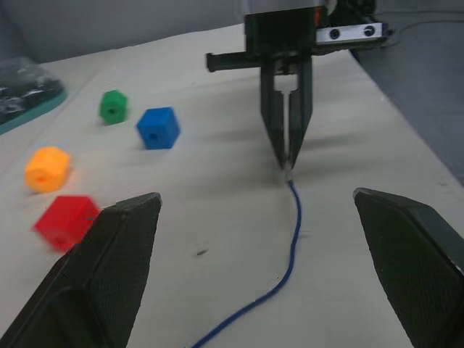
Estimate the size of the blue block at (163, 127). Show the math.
True size ≈ 3.8 cm
Edges: (138, 131), (178, 126)
Size in pixels = √((178 − 138)² + (131 − 126)²) = 40 px
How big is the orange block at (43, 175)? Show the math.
True size ≈ 4.1 cm
Edges: (34, 190), (61, 150)
Size in pixels = √((61 − 34)² + (190 − 150)²) = 48 px
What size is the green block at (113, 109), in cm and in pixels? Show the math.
True size ≈ 3.7 cm
Edges: (113, 90), (113, 123)
Size in pixels = 123 − 90 = 33 px
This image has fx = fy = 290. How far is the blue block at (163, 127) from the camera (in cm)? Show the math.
Distance = focal length × true size ÷ size in pixels = 290 × 3.8 ÷ 40 = 27.6 cm
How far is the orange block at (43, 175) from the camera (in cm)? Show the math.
Distance = focal length × true size ÷ size in pixels = 290 × 4.1 ÷ 48 = 24.8 cm
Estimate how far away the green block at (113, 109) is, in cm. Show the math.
Distance = focal length × true size ÷ size in pixels = 290 × 3.7 ÷ 33 = 32.5 cm
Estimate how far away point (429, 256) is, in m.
0.06
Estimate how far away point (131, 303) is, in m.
0.07
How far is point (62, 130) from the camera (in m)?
0.36
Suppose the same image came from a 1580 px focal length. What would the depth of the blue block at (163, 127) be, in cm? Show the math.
Distance = focal length × true size ÷ size in pixels = 1580 × 3.8 ÷ 40 = 150.1 cm
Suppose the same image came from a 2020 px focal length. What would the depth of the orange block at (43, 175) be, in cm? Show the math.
Distance = focal length × true size ÷ size in pixels = 2020 × 4.1 ÷ 48 = 172.5 cm
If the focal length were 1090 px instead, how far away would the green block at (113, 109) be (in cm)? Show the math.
Distance = focal length × true size ÷ size in pixels = 1090 × 3.7 ÷ 33 = 122.2 cm
